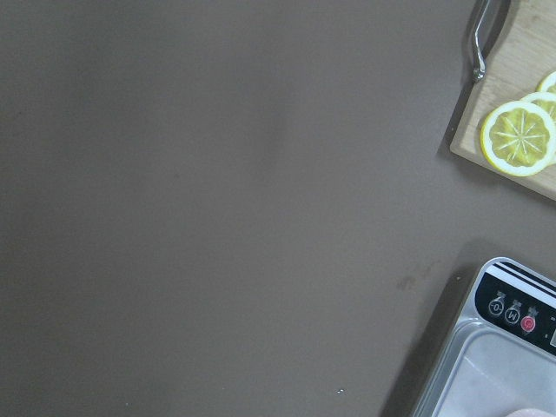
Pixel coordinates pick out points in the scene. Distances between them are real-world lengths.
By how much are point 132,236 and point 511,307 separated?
29.4 centimetres

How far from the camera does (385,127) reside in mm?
327

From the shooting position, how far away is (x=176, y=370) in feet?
0.999

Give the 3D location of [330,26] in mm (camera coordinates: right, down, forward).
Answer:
(42, -149, 326)

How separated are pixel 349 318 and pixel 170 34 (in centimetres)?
26.2

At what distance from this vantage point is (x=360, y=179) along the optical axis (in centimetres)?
32.4

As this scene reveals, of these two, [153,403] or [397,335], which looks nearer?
[153,403]

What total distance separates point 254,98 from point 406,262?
178mm

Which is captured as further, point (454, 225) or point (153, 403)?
point (454, 225)

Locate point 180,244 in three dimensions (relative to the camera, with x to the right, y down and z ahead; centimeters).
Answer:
(-7.5, 2.6, 30.8)

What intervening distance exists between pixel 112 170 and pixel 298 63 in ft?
0.547

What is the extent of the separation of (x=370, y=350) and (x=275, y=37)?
25.9 cm

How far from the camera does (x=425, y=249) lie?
0.327 meters

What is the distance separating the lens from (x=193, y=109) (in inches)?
12.31

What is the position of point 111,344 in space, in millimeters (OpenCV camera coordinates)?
(-124, 99, 301)

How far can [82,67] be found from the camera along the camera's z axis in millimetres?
306

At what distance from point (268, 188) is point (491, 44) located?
0.730 ft

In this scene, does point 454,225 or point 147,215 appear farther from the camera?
point 454,225

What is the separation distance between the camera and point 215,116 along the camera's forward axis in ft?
1.031

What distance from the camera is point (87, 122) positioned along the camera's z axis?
305 millimetres

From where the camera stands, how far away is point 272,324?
0.313 meters
